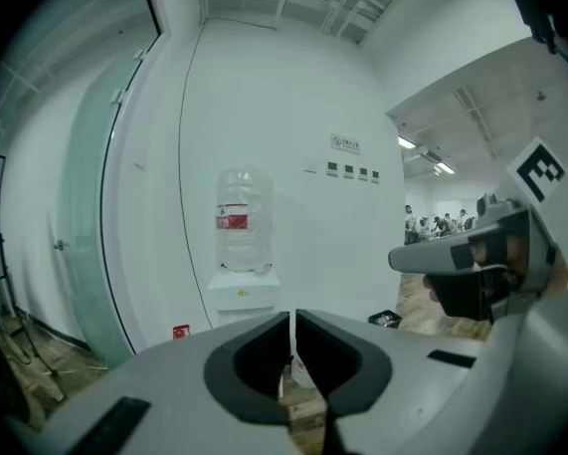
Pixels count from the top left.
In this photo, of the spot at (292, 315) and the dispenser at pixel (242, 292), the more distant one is the spot at (292, 315).
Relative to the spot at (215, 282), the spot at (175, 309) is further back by fourteen centimetres.
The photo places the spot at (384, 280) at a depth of one hundred ten centimetres.
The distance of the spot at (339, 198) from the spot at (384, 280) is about eighty-three centimetres.
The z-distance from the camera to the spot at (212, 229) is seventy-eight centimetres.
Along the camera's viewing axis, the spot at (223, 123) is seventy-seven centimetres out.
